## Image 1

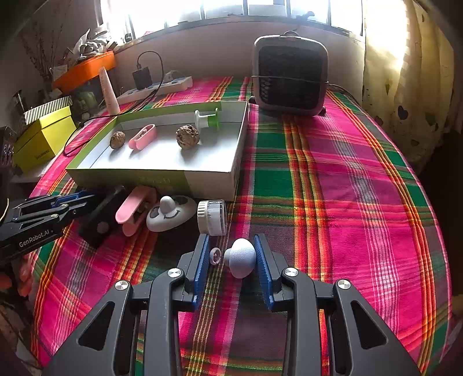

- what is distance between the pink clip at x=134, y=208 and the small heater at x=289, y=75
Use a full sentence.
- The pink clip at x=134, y=208 and the small heater at x=289, y=75 sit about 25.8 cm from each other.
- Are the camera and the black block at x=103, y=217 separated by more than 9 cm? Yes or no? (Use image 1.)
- yes
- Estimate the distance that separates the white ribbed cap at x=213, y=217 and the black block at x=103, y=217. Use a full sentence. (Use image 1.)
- The white ribbed cap at x=213, y=217 and the black block at x=103, y=217 are 10.7 cm apart.
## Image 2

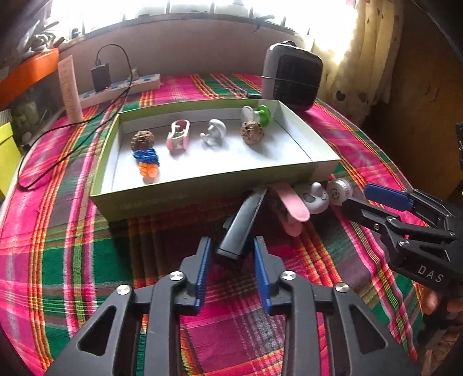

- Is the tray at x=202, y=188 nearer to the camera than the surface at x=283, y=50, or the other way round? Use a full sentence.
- Between the surface at x=283, y=50 and the tray at x=202, y=188, the lens is nearest to the tray at x=202, y=188.
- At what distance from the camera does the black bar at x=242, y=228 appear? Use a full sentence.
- The scene depth at the black bar at x=242, y=228 is 11.6 cm.
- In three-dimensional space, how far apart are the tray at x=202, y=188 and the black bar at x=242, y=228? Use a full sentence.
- distance from the tray at x=202, y=188 to the black bar at x=242, y=228 is roughly 4.4 cm
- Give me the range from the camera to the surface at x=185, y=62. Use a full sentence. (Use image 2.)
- The estimated depth of the surface at x=185, y=62 from the camera is 42.5 cm.
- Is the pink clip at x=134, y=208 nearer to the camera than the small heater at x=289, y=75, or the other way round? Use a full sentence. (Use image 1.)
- Looking at the small heater at x=289, y=75 and the pink clip at x=134, y=208, what sits nearer the lens is the pink clip.
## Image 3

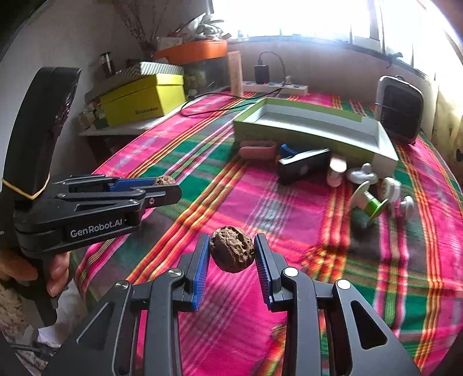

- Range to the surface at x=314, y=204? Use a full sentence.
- The z-distance from the camera to the surface at x=314, y=204 is 16.3 cm.
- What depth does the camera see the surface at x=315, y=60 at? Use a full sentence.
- The surface at x=315, y=60 sits 45.7 cm from the camera.
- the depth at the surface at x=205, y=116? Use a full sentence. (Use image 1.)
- The surface at x=205, y=116 is at a depth of 21.5 cm.
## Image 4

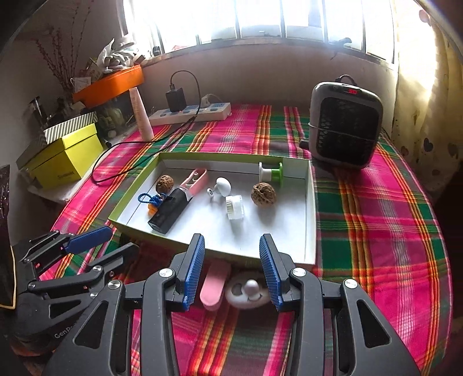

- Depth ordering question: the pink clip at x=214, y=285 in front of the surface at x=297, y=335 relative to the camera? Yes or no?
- no
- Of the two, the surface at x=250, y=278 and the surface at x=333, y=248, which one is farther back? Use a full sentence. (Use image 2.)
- Between the surface at x=250, y=278 and the surface at x=333, y=248, the more distant from the lens is the surface at x=333, y=248.
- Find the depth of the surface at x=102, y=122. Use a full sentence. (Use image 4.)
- The scene depth at the surface at x=102, y=122 is 47.5 cm.
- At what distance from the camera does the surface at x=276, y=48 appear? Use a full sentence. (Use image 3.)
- The surface at x=276, y=48 sits 49.7 cm from the camera.
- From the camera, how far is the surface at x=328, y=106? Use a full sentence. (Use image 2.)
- The surface at x=328, y=106 lies at roughly 40.8 cm from the camera.
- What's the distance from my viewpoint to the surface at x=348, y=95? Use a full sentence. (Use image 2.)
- In camera coordinates, the surface at x=348, y=95 has a depth of 56.8 cm.
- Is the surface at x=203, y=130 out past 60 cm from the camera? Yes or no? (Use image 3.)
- no
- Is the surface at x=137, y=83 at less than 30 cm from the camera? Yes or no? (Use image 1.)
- no
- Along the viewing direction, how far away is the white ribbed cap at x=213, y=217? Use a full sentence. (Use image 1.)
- The z-distance from the camera to the white ribbed cap at x=213, y=217 is 12.0 cm.
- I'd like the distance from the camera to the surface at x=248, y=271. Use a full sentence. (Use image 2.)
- Looking through the camera, the surface at x=248, y=271 is about 12.2 cm away.
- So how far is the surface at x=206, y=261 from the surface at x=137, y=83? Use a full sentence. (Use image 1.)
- Measured point to point, the surface at x=206, y=261 and the surface at x=137, y=83 are 55.9 cm apart.
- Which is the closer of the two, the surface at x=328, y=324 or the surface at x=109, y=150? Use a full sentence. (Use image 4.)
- From the camera's viewpoint, the closer of the surface at x=328, y=324 and the surface at x=109, y=150 is the surface at x=328, y=324.
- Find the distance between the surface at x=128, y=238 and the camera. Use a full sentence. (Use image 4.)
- From the lens, the surface at x=128, y=238 is about 20.6 cm away.
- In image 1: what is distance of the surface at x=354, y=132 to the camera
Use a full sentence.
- Looking through the camera, the surface at x=354, y=132 is about 22.7 cm away.
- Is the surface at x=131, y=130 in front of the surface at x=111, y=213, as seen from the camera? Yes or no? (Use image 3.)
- no
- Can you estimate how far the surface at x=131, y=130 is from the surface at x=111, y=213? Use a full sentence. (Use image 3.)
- A straight line from the surface at x=111, y=213 to the surface at x=131, y=130 would be 45.9 cm long.
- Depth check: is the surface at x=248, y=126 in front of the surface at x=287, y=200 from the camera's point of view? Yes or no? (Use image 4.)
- no
